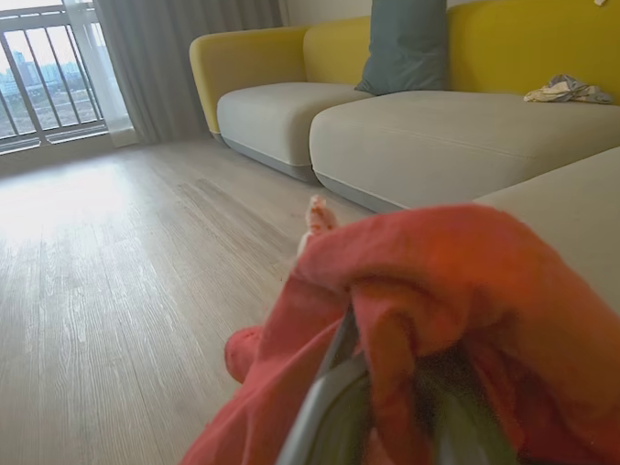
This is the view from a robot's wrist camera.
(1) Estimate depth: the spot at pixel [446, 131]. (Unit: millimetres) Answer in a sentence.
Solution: Along the camera's viewing axis, the spot at pixel [446, 131] is 1112 millimetres out.
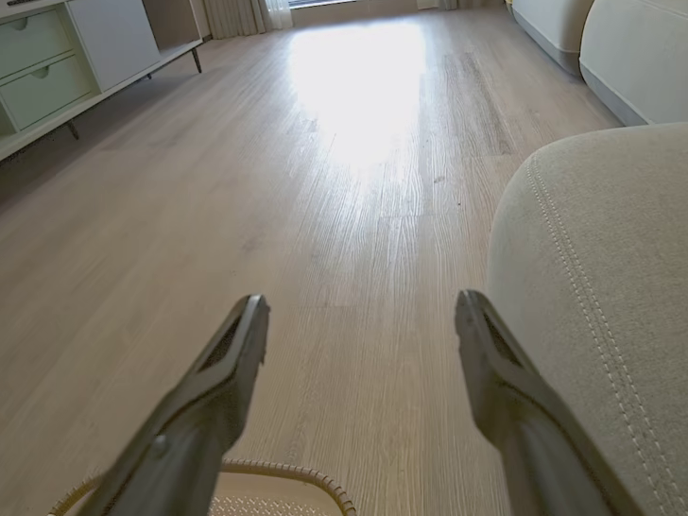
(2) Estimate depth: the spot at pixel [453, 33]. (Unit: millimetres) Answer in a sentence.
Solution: Along the camera's viewing axis, the spot at pixel [453, 33] is 2452 millimetres out.
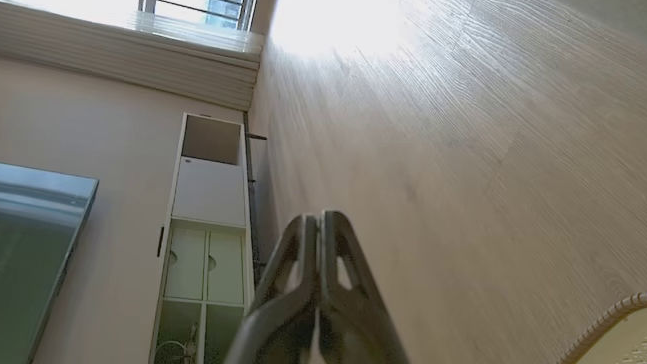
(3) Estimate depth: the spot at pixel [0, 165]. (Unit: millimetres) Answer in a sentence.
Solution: Along the camera's viewing axis, the spot at pixel [0, 165] is 2369 millimetres out.
